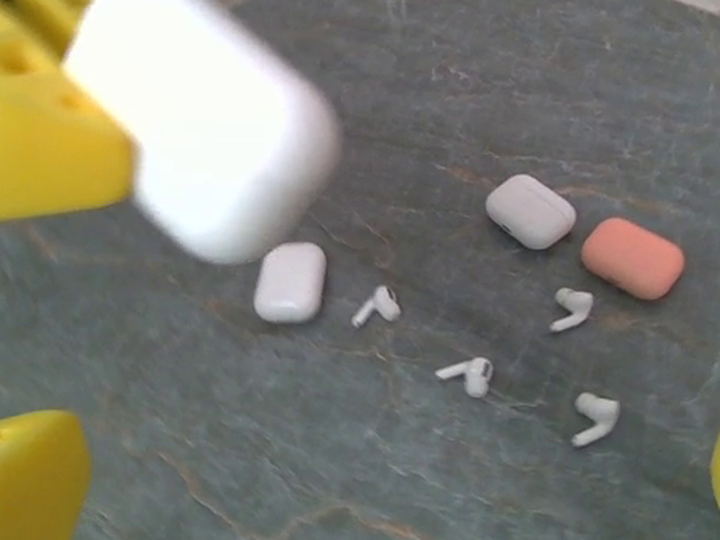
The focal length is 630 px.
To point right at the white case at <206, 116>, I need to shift 4cm to the left and 4cm up.
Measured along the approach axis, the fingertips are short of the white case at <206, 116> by 5cm.
